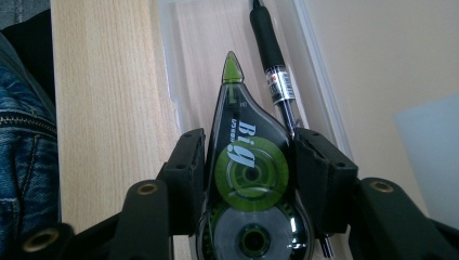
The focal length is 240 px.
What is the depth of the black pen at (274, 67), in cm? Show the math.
Physical size ≈ 1.1 cm
Endpoints: (264, 71), (285, 65)
Apparent size = sqrt((285 - 264)^2 + (71 - 65)^2) = 22 px
Depth = focal length * physical size / apparent size = 240 * 1.1 / 22 = 12.0 cm
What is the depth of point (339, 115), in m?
0.128
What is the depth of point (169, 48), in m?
0.142
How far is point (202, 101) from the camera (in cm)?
13.3
